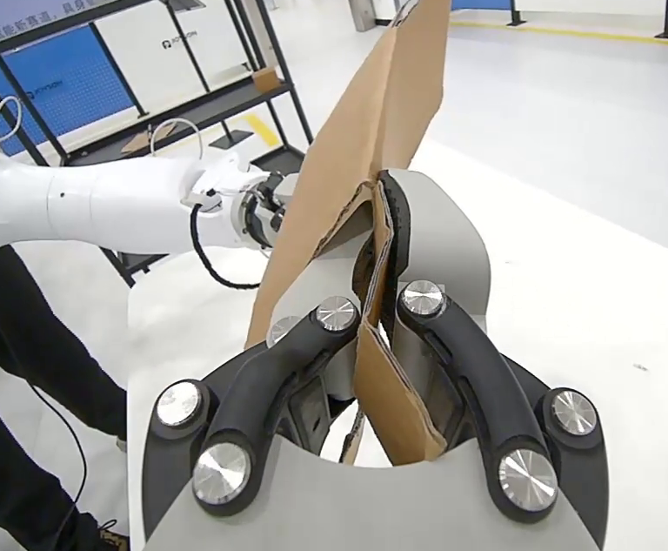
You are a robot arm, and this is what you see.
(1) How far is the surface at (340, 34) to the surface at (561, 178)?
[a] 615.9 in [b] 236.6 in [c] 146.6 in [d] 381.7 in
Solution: c
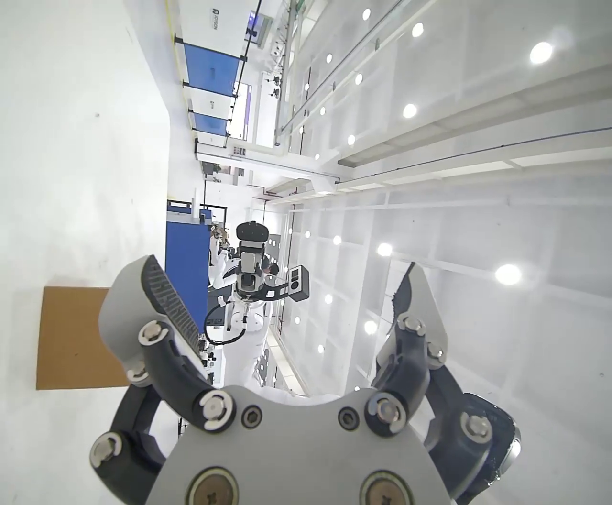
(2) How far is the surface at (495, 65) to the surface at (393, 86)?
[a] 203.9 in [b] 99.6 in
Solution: b
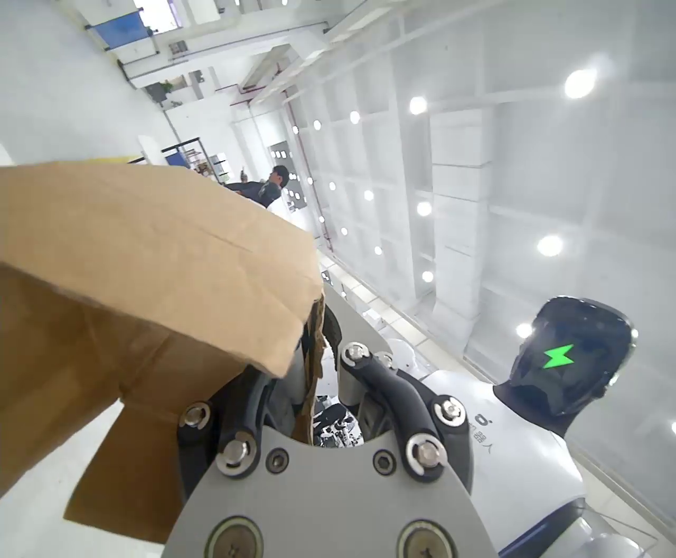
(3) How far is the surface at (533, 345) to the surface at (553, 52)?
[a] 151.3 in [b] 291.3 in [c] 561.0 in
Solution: b
